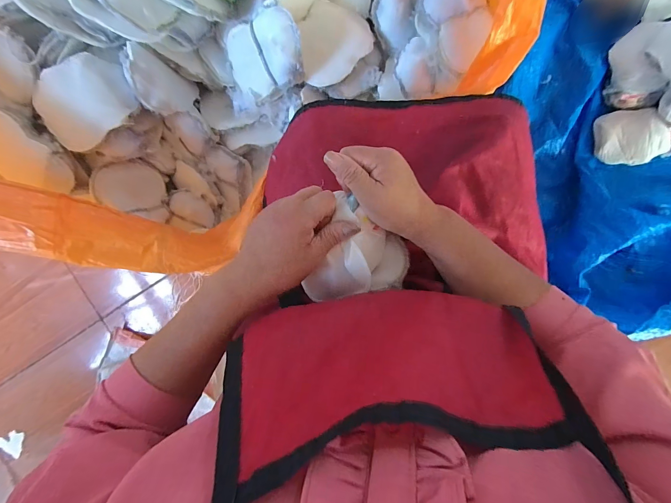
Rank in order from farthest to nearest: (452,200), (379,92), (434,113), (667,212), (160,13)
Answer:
1. (667,212)
2. (379,92)
3. (160,13)
4. (434,113)
5. (452,200)

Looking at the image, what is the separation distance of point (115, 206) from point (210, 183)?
203 millimetres

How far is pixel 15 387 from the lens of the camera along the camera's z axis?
0.975 metres

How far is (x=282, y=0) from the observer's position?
55.0cm

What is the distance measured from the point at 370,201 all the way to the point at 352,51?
450 millimetres

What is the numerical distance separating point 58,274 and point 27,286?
11.9 centimetres

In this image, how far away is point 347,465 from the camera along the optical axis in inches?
6.73

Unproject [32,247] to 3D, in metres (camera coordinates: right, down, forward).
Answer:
(-0.486, -0.008, 0.496)

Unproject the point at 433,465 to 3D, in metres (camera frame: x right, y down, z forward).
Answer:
(0.051, 0.111, 0.166)

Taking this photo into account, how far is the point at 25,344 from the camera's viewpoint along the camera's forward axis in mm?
964

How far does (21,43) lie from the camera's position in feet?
1.755

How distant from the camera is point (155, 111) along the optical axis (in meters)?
0.602

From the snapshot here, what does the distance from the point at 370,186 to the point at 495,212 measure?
22.4 centimetres

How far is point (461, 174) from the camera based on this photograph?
0.418 meters

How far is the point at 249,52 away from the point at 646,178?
90.9cm

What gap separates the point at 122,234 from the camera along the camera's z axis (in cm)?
54.3

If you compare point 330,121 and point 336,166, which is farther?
point 330,121

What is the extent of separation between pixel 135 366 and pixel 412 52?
65.8 centimetres

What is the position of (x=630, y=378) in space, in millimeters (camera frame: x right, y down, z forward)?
(215, 92, 232)

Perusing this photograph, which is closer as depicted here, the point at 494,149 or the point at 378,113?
the point at 494,149

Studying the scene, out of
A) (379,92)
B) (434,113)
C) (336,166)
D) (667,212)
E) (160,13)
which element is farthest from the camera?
(667,212)

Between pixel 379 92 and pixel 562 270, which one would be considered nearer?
pixel 379 92

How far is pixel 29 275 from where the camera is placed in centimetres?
97.3
